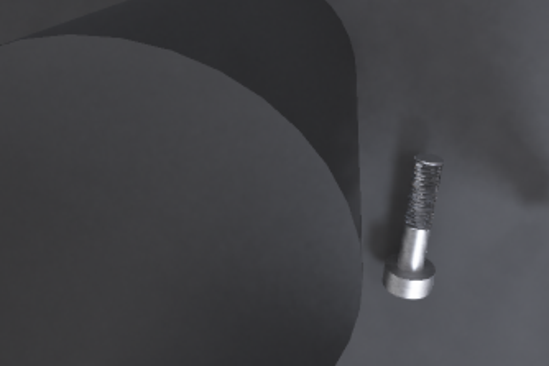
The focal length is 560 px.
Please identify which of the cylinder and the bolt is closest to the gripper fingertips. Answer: bolt
